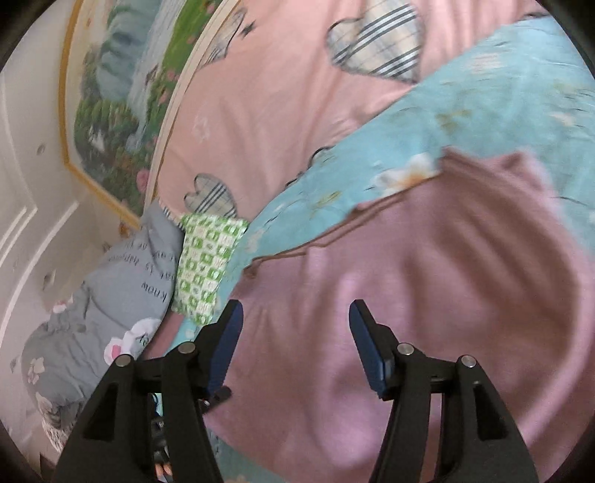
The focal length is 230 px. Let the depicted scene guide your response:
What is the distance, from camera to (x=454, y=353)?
0.113 m

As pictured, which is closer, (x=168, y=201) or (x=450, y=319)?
(x=450, y=319)

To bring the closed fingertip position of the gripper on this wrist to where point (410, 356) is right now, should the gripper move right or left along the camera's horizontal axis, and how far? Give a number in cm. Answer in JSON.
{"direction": "right", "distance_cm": 4.1}

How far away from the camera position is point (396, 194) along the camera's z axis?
9.38 inches

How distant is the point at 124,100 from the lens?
630 mm

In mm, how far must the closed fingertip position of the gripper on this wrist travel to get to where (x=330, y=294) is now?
123

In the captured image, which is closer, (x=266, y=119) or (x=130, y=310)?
(x=266, y=119)

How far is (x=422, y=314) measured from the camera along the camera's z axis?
0.510ft

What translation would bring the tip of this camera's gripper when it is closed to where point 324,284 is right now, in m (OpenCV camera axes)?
(0.034, 0.009, 0.133)

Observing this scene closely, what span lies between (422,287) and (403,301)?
21 millimetres

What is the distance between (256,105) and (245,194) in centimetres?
24.6

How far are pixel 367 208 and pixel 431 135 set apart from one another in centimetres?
13.5

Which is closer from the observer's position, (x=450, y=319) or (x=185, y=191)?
(x=450, y=319)

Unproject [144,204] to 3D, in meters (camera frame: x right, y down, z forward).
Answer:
(-0.909, -0.247, 1.155)

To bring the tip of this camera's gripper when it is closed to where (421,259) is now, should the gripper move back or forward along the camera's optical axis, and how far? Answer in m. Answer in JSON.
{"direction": "forward", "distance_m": 0.053}

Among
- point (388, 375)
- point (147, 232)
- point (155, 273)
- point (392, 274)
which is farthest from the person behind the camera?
point (147, 232)

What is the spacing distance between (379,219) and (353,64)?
291mm

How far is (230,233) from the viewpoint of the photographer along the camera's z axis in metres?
0.659

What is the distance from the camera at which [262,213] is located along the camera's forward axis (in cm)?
57.5

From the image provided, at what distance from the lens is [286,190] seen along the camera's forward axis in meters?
0.520

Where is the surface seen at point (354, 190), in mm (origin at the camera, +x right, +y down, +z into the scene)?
(85, -77, 309)

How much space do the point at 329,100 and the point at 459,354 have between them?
423mm

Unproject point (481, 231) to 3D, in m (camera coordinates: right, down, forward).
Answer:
(0.148, -0.011, 0.137)

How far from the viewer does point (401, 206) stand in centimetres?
22.6

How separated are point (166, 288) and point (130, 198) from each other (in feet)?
3.045

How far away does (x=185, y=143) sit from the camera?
50.0 cm

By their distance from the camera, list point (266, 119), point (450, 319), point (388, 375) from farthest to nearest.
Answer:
1. point (266, 119)
2. point (450, 319)
3. point (388, 375)
